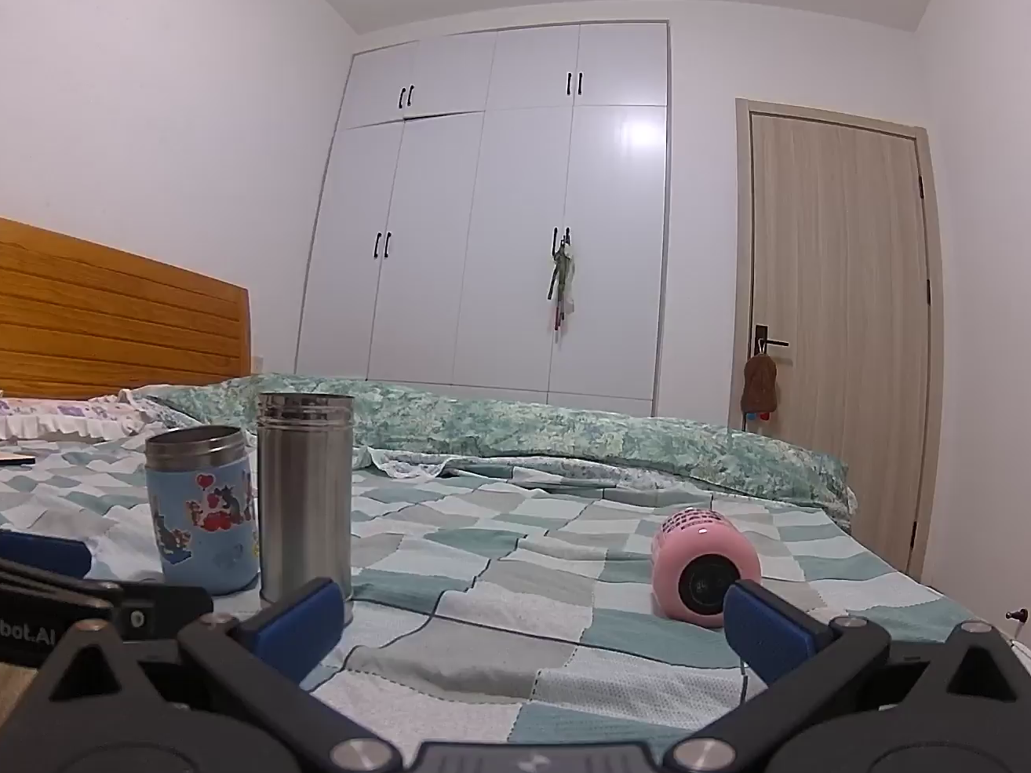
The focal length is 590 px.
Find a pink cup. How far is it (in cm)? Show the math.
Location: (701, 553)
Edges: (662, 609), (733, 525)
Span in the image = sqrt((733 - 662)^2 + (609 - 525)^2) = 110 px
Physical span ≈ 8.0 cm
Distance = focal length * physical span / span in the image = 590 * 8.0 / 110 = 42.9 cm
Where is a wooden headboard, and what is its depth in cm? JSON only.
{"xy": [148, 330], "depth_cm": 170.8}
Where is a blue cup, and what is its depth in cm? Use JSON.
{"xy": [201, 490], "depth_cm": 35.0}
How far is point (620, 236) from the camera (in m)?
2.337
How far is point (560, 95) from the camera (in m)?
2.380
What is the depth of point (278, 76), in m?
2.166
